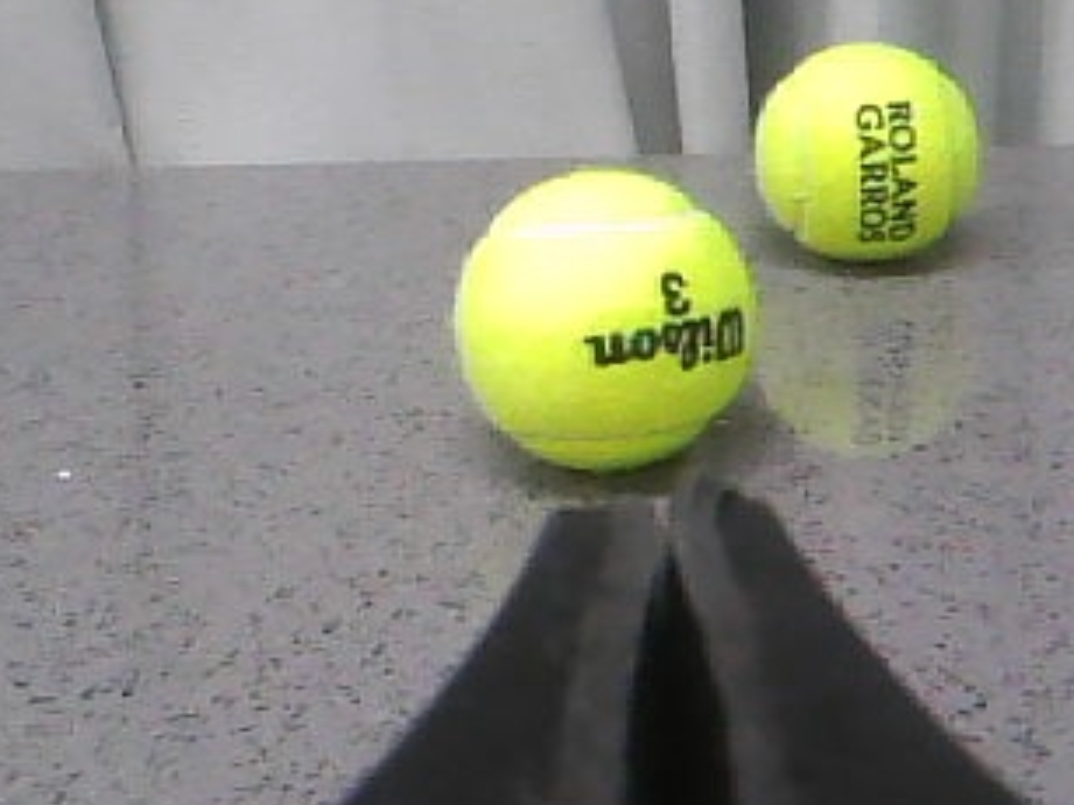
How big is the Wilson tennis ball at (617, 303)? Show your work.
Actual size ≈ 6.6 cm
Edges: (495, 426), (706, 215)
Size in the image = √((706 - 495)² + (426 - 215)²) = 298 px
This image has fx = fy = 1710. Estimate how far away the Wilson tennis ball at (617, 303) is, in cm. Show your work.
Distance from the camera = focal length × actual size / size in the image = 1710 × 6.6 / 298 = 37.9 cm
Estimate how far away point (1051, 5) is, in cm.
65.9
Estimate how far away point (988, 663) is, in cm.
31.3
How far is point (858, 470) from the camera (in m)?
0.392
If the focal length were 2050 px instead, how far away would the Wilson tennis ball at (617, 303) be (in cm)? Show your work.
Distance from the camera = focal length × actual size / size in the image = 2050 × 6.6 / 298 = 45.4 cm
